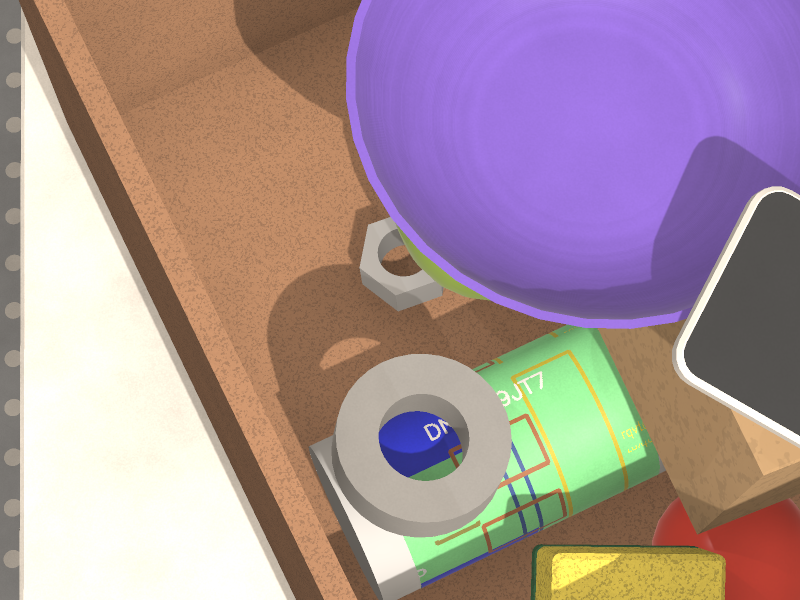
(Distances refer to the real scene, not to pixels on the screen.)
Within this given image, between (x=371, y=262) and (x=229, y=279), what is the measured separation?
60 mm

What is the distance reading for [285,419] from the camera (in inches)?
39.33

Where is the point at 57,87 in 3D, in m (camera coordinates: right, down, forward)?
(-0.130, -0.081, 0.978)

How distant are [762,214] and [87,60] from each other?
8.61 inches

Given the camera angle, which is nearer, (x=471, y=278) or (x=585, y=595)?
(x=471, y=278)

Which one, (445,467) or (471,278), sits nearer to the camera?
(471,278)

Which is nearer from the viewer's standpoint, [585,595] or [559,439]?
[585,595]

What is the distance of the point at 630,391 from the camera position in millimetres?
911

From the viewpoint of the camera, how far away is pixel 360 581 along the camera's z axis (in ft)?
3.19

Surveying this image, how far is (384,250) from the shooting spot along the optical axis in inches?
40.08

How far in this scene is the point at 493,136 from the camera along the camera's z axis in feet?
2.84

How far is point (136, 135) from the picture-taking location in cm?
104.9

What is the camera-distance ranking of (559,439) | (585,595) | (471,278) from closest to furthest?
(471,278), (585,595), (559,439)

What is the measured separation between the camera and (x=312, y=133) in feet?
3.43

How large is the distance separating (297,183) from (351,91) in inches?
8.33

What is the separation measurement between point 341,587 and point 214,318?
94 mm

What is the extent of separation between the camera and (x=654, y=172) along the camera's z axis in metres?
0.86

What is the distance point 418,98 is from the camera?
0.86 meters

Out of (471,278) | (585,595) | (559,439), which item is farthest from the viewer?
(559,439)

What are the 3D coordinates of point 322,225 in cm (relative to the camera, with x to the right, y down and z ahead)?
(-3.1, -3.0, 102.9)

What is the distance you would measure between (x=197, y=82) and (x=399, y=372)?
0.674ft

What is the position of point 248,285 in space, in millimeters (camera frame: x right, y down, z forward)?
(-60, -6, 1021)

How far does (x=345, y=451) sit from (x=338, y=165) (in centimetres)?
17.9
